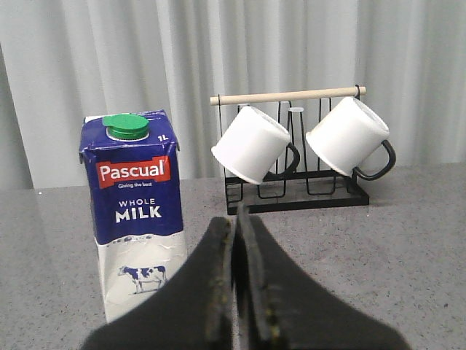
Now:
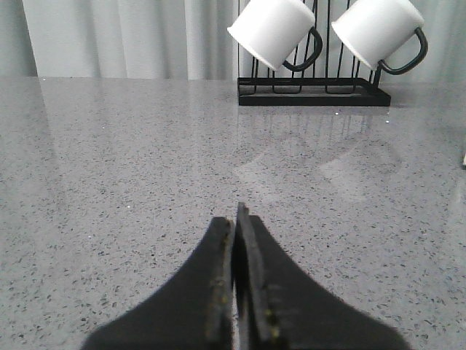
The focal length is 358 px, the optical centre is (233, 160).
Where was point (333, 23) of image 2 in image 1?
[307, 137]
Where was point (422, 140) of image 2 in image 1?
[402, 251]
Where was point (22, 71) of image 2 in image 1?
[20, 186]
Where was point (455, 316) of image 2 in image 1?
out of view
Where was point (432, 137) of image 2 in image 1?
[411, 246]
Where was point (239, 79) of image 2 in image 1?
[226, 179]
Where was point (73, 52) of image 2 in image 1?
[68, 165]
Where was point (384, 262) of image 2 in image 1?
out of view
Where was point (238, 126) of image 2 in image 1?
hidden
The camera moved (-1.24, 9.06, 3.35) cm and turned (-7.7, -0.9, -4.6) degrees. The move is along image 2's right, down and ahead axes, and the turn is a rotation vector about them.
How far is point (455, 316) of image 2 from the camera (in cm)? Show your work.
Match in image 1: out of view, so can't triangulate
Depth by eye ≈ 19.1 cm
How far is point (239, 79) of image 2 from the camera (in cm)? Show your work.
Match in image 1: (226, 179)
Lens distortion: small
Corrected for the turn = (226, 179) rotated by (7.7, 0.9, 4.6) degrees = (232, 130)
Disparity in y = 130 - 79 = 51 px
Pixels from centre = 130 - 160 = -30 px
Depth = (focal length * move down - pixels from centre * move ahead) / disparity = (358 * 9.06 - (-30) * 3.35) / 51 = (3243.48 - (-100.5)) / 51 = 3343.98 / 51 = 65.6 cm
